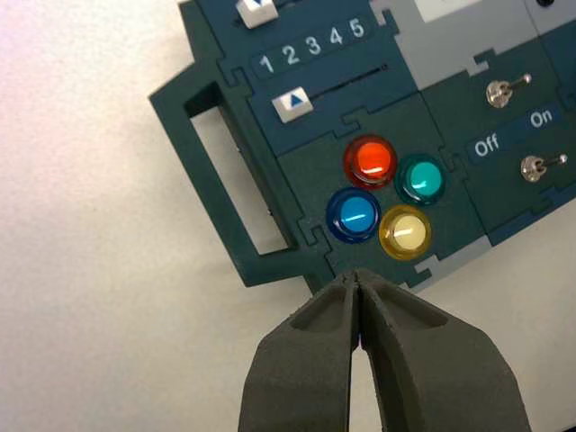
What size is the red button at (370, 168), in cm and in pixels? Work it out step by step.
Actual size ≈ 3.1 cm
Endpoints: (370, 135), (370, 188)
Apparent size = 188 - 135 = 53 px
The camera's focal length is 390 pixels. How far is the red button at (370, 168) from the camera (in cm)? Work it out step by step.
Distance from the camera = focal length * actual size / apparent size = 390 * 3.1 / 53 = 22.8 cm
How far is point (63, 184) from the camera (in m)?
0.28
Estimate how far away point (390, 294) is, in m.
0.11
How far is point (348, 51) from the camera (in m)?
0.23
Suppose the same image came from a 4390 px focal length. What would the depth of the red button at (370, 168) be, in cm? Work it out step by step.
Distance from the camera = focal length * actual size / apparent size = 4390 * 3.1 / 53 = 256.8 cm
